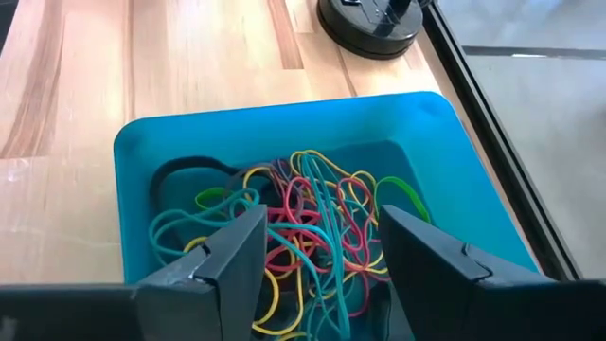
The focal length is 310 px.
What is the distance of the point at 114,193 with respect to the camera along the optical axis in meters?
0.231

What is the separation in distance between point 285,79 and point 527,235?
0.960ft

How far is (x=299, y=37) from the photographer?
346 mm

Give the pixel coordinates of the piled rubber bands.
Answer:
(308, 232)

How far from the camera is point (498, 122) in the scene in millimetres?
339

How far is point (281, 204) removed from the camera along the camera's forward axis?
0.221 m

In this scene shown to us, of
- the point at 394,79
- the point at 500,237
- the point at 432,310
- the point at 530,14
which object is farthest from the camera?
the point at 530,14

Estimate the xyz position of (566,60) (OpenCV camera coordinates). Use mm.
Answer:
(1850, -762, 2113)

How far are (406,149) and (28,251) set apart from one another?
31.6 centimetres

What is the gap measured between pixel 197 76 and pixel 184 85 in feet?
0.054

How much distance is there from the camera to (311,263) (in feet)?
0.692

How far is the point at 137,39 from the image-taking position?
0.292 metres

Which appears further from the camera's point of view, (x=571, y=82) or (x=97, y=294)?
(x=571, y=82)

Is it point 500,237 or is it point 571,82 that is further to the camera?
point 571,82

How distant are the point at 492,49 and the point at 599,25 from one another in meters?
1.278

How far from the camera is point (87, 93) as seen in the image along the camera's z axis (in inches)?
10.15

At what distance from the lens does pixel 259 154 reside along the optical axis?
26.3 cm

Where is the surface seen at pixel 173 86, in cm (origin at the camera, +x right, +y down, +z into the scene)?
(-11.6, -7.6, 28.1)

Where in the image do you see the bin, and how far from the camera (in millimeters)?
(142,142), 201 millimeters
